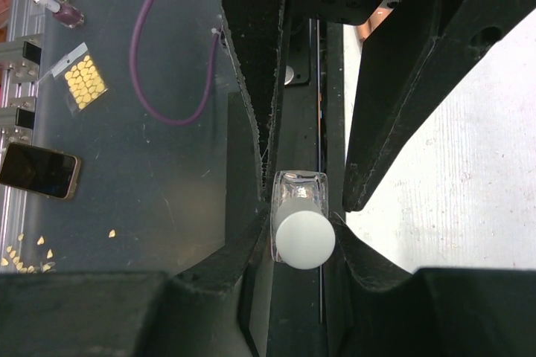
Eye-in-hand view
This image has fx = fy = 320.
Would sliding the white cylindrical cap at pixel x=304, y=238 rightward in the image start closing the horizontal gap to the bottle at pixel x=67, y=14?
No.

In which direction, rightward or leftward from the camera, would a sideways sweep of the white cylindrical cap at pixel x=304, y=238 bring it into contact with the bottle at pixel x=67, y=14?
Leftward.

If someone said the bottle at pixel x=67, y=14 is nearer the camera than the white cylindrical cap at pixel x=304, y=238, would they be wrong or right?
Wrong.

If the bottle at pixel x=67, y=14 and the white cylindrical cap at pixel x=304, y=238 were slid sideways until both sat on one line of sight from the camera, which would be hidden behind the other, the white cylindrical cap at pixel x=304, y=238 or the bottle at pixel x=67, y=14?
The bottle.

